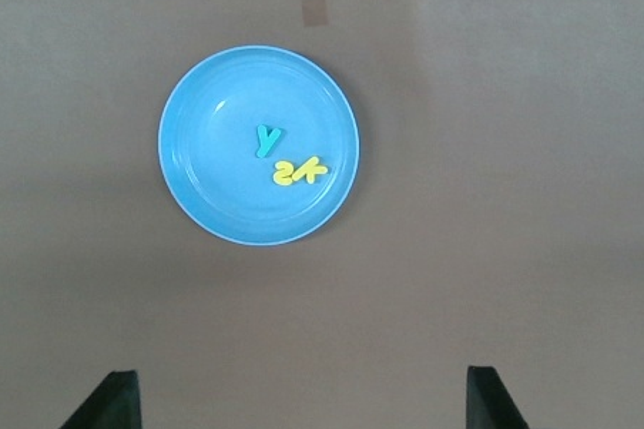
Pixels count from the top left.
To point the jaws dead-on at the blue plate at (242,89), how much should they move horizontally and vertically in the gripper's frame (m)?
0.088 m to the left, 0.109 m up.
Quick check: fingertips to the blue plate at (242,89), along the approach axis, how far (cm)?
40.0 cm.
